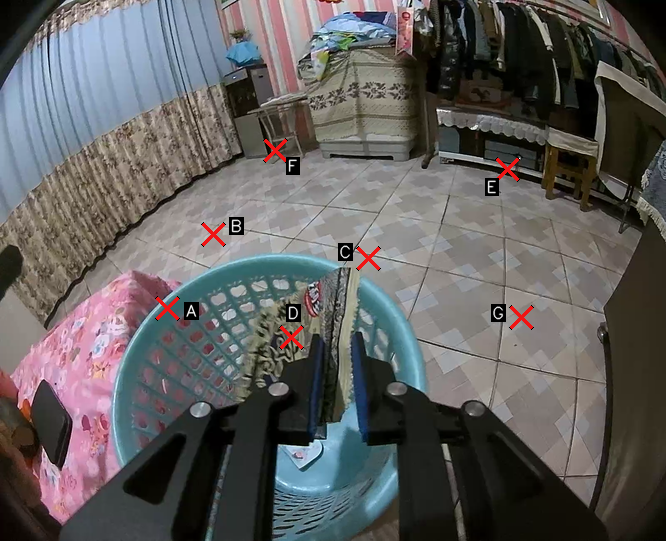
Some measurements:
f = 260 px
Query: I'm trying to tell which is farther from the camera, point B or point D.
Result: point B
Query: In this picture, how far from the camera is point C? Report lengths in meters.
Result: 0.97 m
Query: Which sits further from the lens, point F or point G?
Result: point F
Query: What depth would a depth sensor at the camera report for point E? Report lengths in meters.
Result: 1.36 m
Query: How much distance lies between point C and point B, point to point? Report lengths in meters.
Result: 0.92 m
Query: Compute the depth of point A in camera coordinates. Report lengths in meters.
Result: 0.21 m
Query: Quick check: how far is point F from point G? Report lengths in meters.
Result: 2.44 m
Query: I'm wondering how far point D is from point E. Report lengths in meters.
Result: 1.87 m
